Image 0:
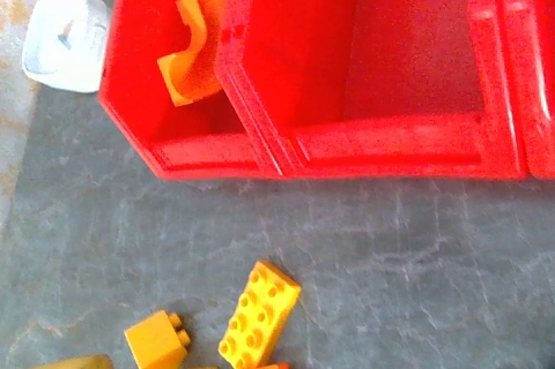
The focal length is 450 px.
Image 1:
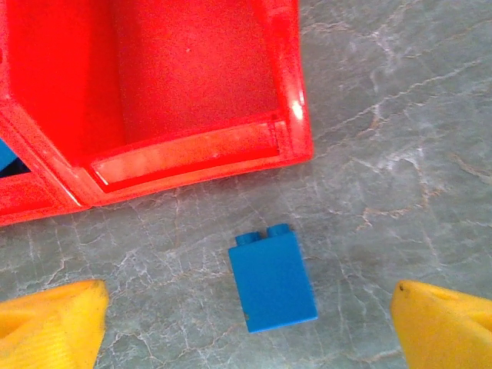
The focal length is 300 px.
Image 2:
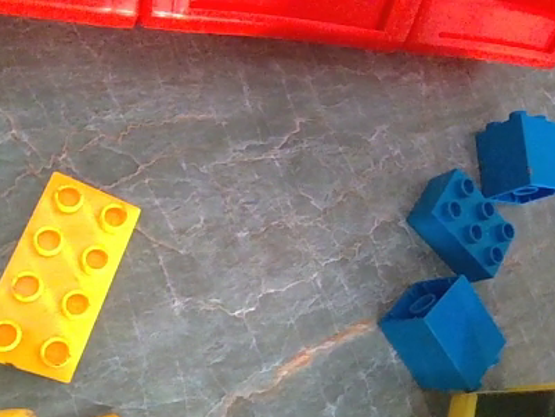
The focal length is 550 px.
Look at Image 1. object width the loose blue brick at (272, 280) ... 3 centimetres
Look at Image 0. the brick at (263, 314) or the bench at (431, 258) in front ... the bench
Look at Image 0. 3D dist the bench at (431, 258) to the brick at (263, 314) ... 10 centimetres
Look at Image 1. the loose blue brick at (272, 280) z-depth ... 13 centimetres
